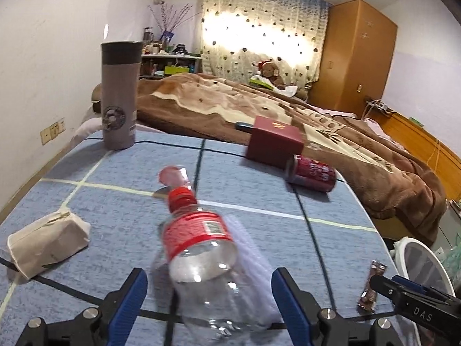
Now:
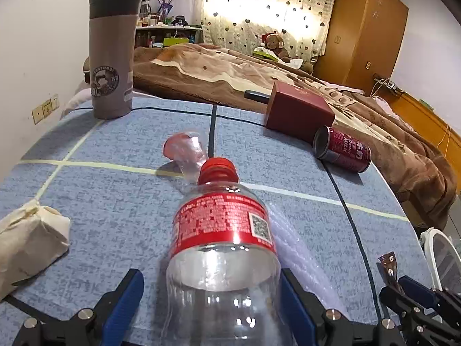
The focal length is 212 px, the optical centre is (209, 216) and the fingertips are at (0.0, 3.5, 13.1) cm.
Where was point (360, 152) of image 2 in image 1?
[326, 174]
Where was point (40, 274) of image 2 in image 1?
[65, 260]
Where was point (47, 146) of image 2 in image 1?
[65, 169]
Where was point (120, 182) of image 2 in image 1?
[127, 200]
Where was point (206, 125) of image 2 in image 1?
[194, 157]
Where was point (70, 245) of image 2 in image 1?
[90, 242]
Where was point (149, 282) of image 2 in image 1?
[146, 267]
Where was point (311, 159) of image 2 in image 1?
[281, 183]
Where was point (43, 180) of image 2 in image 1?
[65, 196]
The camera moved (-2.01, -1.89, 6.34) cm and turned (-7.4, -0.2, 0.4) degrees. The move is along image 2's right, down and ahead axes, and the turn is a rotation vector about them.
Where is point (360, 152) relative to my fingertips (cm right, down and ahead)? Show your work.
Match in image 1: (326, 174)
Lens distortion: too large to triangulate
Depth ≈ 23.2 cm
Right of the camera ≈ 21.5 cm
Down from the camera ≈ -9.0 cm
From the fingertips = (right, down, depth) − fingertips = (21.5, -9.0, 23.2) − (0.0, 3.5, 13.1) = (21.5, -12.5, 10.1) cm
Between the fingers? no
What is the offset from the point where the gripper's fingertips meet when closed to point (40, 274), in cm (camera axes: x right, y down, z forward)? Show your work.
Match in image 1: (65, 260)
Lens distortion: too large to triangulate
Depth ≈ 11.1 cm
Right of the camera ≈ -12.1 cm
Down from the camera ≈ 4.1 cm
From the fingertips = (right, down, depth) − fingertips = (-12.1, 4.1, 11.1) − (0.0, 3.5, 13.1) = (-12.1, 0.6, -2.0) cm
Between the fingers? no
